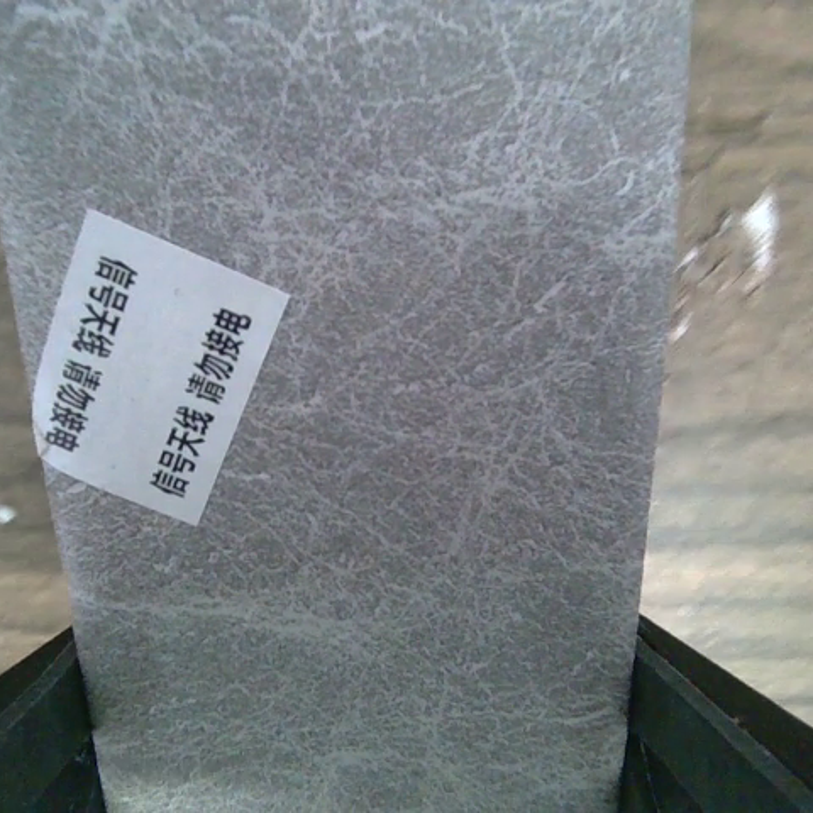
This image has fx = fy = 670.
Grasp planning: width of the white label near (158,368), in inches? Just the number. 0.8
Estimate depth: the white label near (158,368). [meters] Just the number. 0.064
